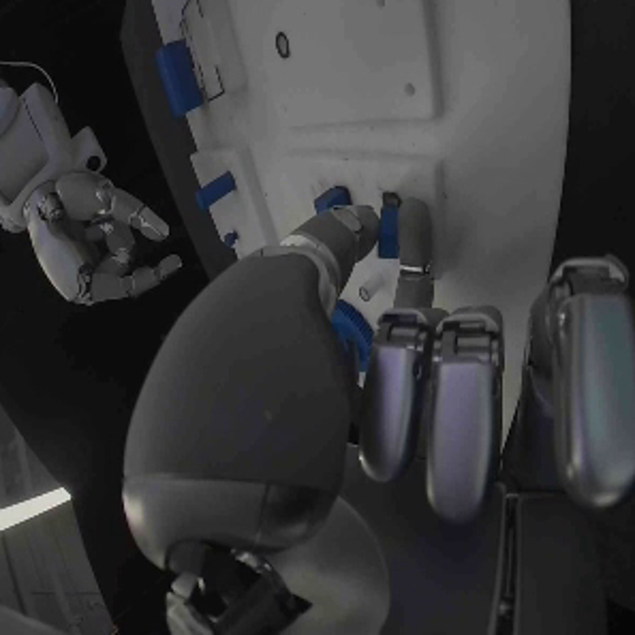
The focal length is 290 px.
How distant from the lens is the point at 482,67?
76 mm

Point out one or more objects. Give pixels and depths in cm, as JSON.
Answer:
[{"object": "small blue peg", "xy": [392, 225], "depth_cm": 12.8}]

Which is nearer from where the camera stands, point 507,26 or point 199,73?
point 507,26

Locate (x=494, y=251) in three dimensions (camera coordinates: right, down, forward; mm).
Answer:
(79, -23, 113)

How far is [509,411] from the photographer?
154mm

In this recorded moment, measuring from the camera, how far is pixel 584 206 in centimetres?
7.5

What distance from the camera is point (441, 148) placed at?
107 millimetres

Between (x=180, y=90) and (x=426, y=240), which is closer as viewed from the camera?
(x=426, y=240)

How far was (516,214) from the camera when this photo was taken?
9.6cm

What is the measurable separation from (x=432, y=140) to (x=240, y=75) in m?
0.154

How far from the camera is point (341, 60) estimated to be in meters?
0.110

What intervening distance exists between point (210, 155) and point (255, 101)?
11.3 centimetres

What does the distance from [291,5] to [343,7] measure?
0.119 ft

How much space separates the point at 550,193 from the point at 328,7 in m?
0.113

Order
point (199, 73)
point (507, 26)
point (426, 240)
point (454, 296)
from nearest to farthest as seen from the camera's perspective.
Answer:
point (507, 26) < point (426, 240) < point (454, 296) < point (199, 73)

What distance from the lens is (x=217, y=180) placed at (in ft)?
0.835

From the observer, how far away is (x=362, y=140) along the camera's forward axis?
13.8cm

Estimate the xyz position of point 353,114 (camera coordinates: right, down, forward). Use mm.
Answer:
(16, -77, 123)
